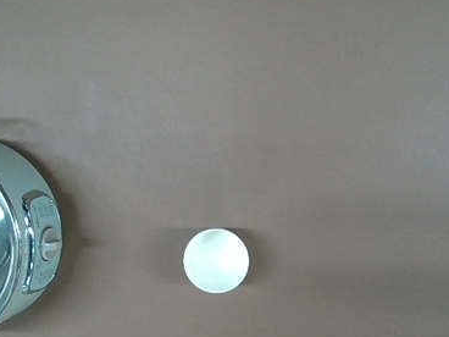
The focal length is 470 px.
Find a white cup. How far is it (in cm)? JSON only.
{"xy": [216, 254], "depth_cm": 56.4}
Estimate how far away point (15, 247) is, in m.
0.515
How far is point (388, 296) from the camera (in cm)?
63.8
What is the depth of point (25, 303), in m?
0.581
